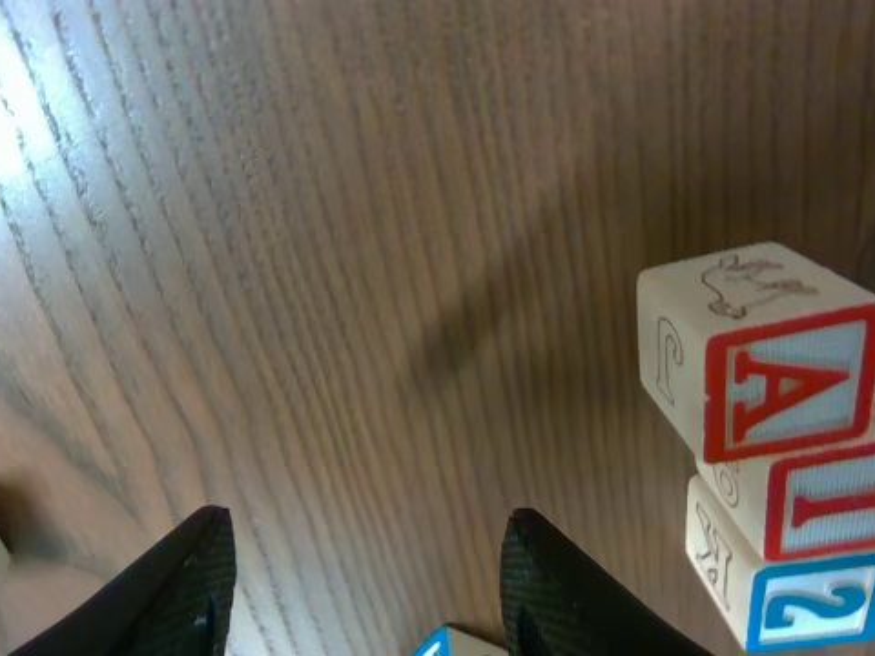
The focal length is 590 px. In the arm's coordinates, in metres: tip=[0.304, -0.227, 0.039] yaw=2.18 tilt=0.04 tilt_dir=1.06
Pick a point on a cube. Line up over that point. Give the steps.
Cube: at (804, 604)
Where the gripper would land: (354, 373)
Gap right in the image: about 0.099 m
Gap up in the image: about -0.038 m
Image right, in the arm's axes = (cos(yaw), sin(yaw)) = (cos(2.18), sin(2.18)) = (-0.572, 0.820)
Image up, in the arm's axes = (-sin(yaw), cos(yaw)) = (-0.820, -0.572)
Move = gap right * image right + gap up * image up = 0.099 * (-0.572, 0.820) + (-0.038) * (-0.820, -0.572) = (-0.025, 0.103) m
Goal = tip + move = (0.304, -0.227) + (-0.025, 0.103) = (0.279, -0.124) m
Distance to move = sqrt((-0.025)^2 + 0.103^2) = 0.106 m
Already lined up (within 0.02 m)? 0.106 >= 0.02, so no
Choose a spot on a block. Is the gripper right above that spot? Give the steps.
Block: at (761, 327)
Where the gripper would land: (354, 373)
Gap right in the image: about 0.068 m
Gap up in the image: about 0.029 m
Image right, in the arm's axes = (cos(yaw), sin(yaw)) = (cos(2.18), sin(2.18)) = (-0.572, 0.820)
Image up, in the arm's axes = (-sin(yaw), cos(yaw)) = (-0.820, -0.572)
Move = gap right * image right + gap up * image up = 0.068 * (-0.572, 0.820) + 0.029 * (-0.820, -0.572) = (-0.063, 0.039) m
Goal = tip + move = (0.304, -0.227) + (-0.063, 0.039) = (0.241, -0.188) m
Distance to move = sqrt((-0.063)^2 + 0.039^2) = 0.074 m
Lined up (within 0.02 m)? 0.074 >= 0.02, so no
